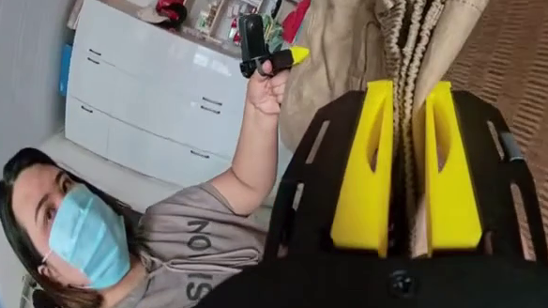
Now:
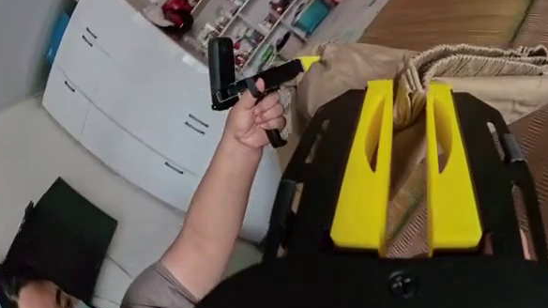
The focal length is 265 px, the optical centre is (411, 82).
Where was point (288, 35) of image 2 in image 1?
[280, 1]
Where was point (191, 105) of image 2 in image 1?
[203, 89]
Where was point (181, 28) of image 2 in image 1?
[177, 21]
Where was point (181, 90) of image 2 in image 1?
[191, 77]
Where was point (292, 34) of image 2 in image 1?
out of view
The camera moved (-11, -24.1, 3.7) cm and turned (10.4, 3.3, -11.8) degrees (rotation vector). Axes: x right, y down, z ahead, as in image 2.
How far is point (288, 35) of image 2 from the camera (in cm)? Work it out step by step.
Match in image 1: (280, 1)
Lens distortion: too large to triangulate
Depth: about 337.5 cm
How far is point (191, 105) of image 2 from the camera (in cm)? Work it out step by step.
Match in image 1: (203, 89)
Lens distortion: too large to triangulate
Depth: about 228.4 cm
